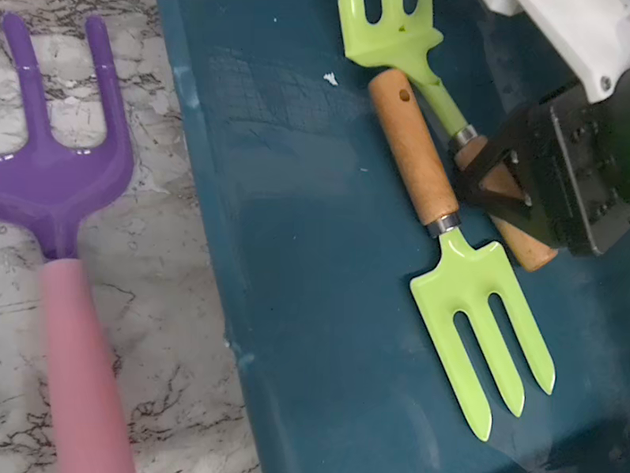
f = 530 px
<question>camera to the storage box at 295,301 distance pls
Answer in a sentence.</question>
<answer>That's 26.5 cm.</answer>
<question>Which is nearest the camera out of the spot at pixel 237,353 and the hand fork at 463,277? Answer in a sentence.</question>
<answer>The closer one is the spot at pixel 237,353.</answer>
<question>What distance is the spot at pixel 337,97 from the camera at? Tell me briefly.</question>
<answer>About 31.4 cm.</answer>
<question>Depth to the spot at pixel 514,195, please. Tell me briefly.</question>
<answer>Estimated at 24.7 cm.</answer>
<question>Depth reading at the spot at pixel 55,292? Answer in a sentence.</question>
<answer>The camera is 22.6 cm from the spot at pixel 55,292.</answer>
